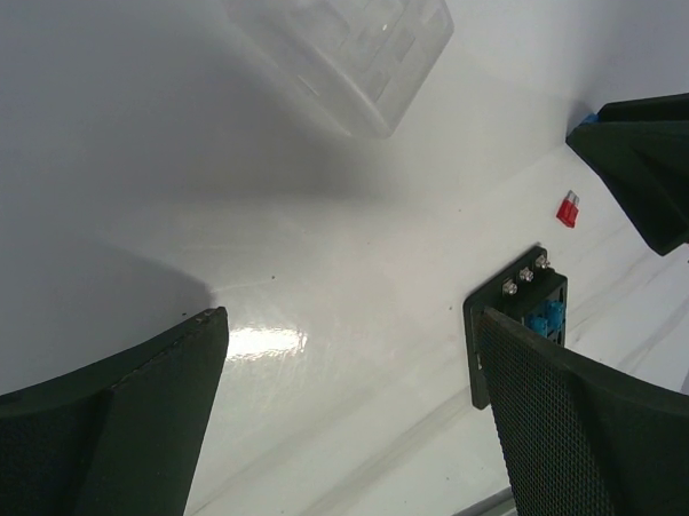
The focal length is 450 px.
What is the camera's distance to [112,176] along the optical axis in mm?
124

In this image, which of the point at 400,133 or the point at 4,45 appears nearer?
the point at 4,45

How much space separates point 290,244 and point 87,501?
10.2 centimetres

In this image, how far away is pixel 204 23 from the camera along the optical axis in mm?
125

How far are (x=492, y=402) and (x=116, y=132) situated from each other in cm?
13.2

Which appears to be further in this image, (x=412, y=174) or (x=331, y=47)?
(x=412, y=174)

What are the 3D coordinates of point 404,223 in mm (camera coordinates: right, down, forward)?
(26, -15, 194)

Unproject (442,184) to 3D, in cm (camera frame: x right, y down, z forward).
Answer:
(4.4, -3.3, 20.1)

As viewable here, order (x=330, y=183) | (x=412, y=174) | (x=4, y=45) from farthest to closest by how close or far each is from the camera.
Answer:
(x=412, y=174), (x=330, y=183), (x=4, y=45)

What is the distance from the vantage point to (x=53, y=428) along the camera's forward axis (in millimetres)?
66

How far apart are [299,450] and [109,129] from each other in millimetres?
150

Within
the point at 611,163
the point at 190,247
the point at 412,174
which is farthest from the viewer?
the point at 611,163

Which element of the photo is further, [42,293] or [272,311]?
[272,311]

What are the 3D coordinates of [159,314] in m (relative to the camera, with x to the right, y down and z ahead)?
(-0.059, 0.018, 0.144)

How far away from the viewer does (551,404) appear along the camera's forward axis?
96 mm

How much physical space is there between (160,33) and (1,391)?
0.108 m

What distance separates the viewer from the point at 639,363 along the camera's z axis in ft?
1.518

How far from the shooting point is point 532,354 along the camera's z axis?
0.349ft

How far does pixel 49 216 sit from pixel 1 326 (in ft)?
0.106

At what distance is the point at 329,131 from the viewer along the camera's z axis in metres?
0.158

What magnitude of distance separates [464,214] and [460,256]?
0.022 m

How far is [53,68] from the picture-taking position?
109mm

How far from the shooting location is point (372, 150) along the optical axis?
17.2cm
